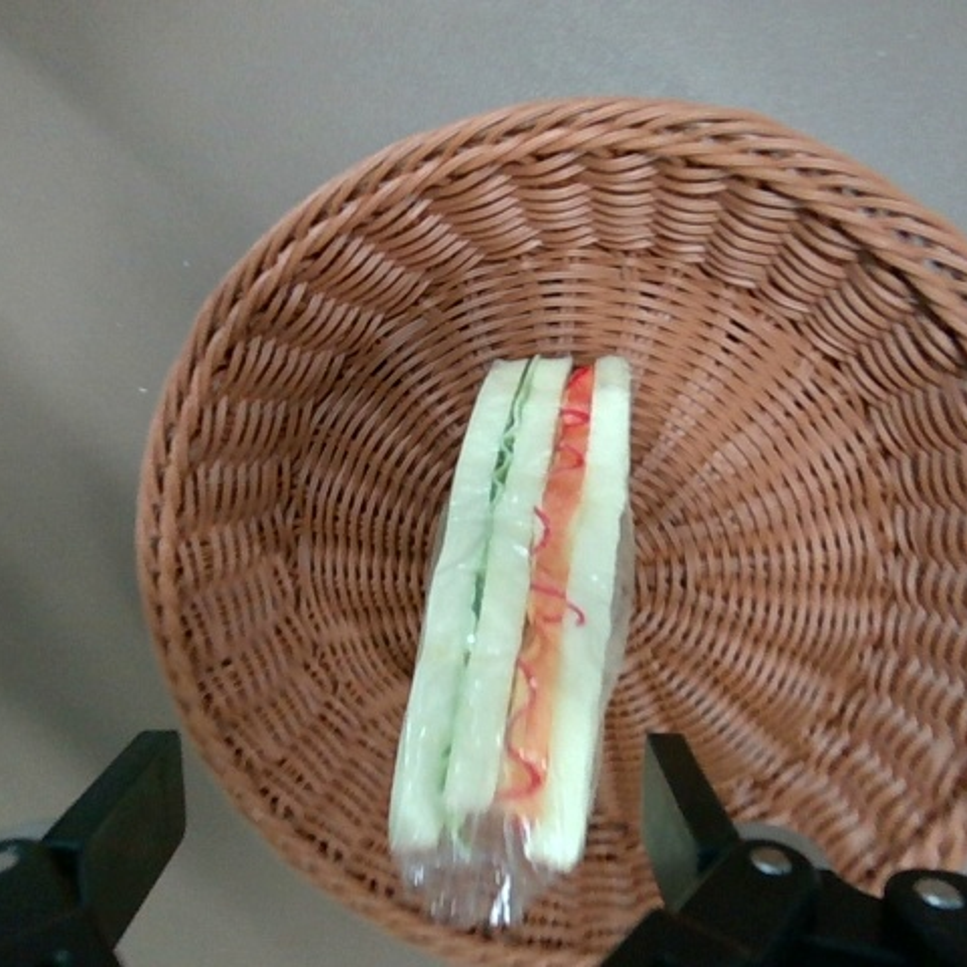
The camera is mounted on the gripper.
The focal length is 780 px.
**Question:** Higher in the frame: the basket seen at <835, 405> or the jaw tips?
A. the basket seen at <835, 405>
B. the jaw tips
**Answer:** A

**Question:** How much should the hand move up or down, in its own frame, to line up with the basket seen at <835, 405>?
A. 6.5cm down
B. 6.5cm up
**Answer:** B

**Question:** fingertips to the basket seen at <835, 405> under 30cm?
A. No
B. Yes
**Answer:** B

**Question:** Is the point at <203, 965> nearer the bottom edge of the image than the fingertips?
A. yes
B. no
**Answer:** A

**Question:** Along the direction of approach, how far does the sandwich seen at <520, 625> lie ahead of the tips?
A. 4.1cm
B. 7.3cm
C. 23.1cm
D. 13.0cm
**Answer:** A

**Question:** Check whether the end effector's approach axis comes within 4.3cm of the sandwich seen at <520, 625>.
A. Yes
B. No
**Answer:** A

